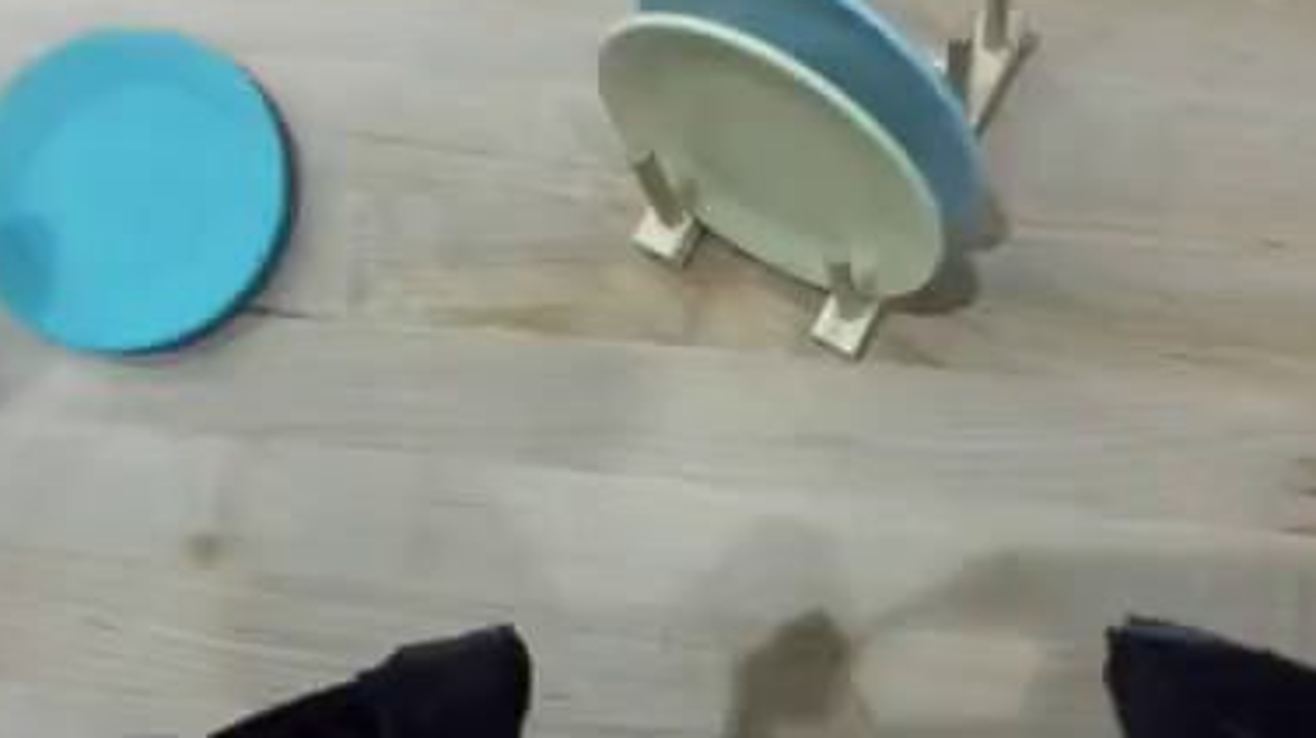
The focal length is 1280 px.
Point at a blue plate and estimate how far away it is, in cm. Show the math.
Pixel: (131, 152)
Endpoints: (127, 33), (127, 351)
Apparent size = 351 - 33 = 318 px
Actual size ~ 11.4 cm
Depth = focal length * actual size / apparent size = 1280 * 11.4 / 318 = 45.9 cm
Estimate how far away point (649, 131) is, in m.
0.382
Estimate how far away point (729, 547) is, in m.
0.432
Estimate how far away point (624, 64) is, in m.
0.358
